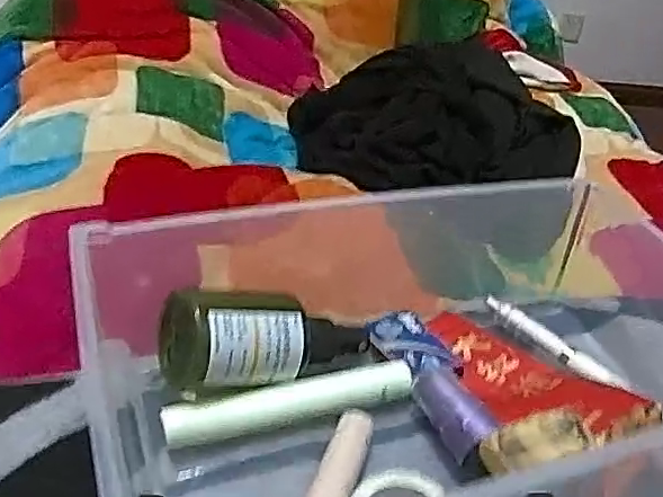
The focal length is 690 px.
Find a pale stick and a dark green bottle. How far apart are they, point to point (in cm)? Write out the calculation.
Pale stick: pixel (287, 405), depth ≈ 27.4 cm
Dark green bottle: pixel (236, 343), depth ≈ 25.8 cm
Difference in the image plane ≈ 3.0 cm
Depth difference = 27.4 - 25.8 = 1.6 cm
Distance = √(difference in the image plane² + depth difference²) = √(3.0² + 1.6²) = 3.4 cm
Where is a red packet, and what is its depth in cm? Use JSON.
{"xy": [529, 385], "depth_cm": 30.3}
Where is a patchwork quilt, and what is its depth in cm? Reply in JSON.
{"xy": [169, 59], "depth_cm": 70.0}
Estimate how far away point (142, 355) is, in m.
0.298
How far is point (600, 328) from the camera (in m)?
0.351
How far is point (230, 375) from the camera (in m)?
0.260
